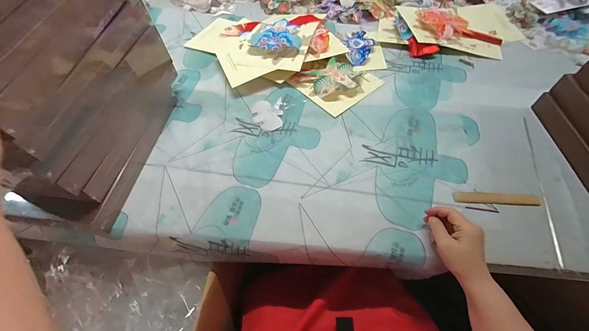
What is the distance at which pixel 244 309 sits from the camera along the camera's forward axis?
2.097 ft

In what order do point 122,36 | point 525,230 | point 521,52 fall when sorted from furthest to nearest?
point 521,52, point 122,36, point 525,230

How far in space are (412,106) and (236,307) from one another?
0.614m

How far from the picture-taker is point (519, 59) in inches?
27.61

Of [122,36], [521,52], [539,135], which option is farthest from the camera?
[521,52]

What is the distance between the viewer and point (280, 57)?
68.6 centimetres

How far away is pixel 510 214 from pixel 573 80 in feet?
0.973

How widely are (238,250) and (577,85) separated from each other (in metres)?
0.698

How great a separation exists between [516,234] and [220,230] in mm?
505

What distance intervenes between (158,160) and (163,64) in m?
0.213

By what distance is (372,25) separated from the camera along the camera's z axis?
826 millimetres

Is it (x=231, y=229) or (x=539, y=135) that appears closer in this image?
(x=231, y=229)

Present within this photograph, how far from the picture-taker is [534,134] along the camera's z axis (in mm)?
567

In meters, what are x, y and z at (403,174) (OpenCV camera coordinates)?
(0.211, 0.018, 0.533)

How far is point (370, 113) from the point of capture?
0.623 meters

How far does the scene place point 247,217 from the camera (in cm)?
50.7

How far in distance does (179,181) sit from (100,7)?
0.332m

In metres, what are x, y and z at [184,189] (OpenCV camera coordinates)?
(-0.218, 0.047, 0.547)

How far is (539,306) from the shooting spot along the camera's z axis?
21.72 inches

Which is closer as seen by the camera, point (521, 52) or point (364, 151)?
point (364, 151)

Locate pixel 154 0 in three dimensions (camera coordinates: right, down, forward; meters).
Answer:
(-0.511, -0.601, 1.005)

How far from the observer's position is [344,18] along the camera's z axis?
33.39 inches

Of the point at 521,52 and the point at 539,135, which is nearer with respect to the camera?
the point at 539,135
